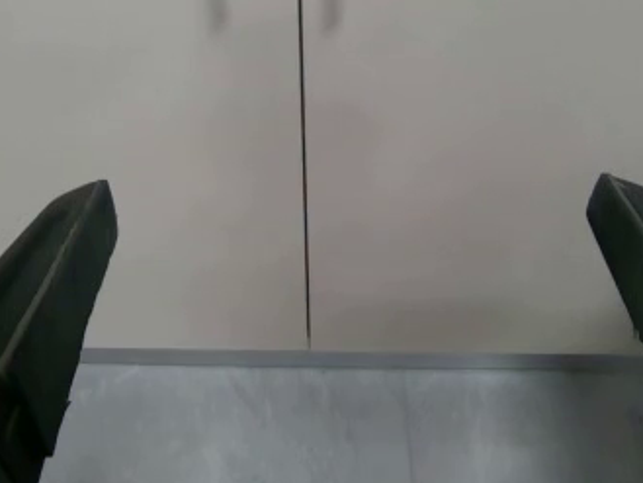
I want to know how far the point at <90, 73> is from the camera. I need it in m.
0.49 m
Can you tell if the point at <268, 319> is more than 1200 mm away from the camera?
nope
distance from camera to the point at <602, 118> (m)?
0.52 m
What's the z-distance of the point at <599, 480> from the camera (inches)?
29 in
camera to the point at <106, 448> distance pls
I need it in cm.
77 cm
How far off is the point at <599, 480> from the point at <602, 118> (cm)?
45 cm
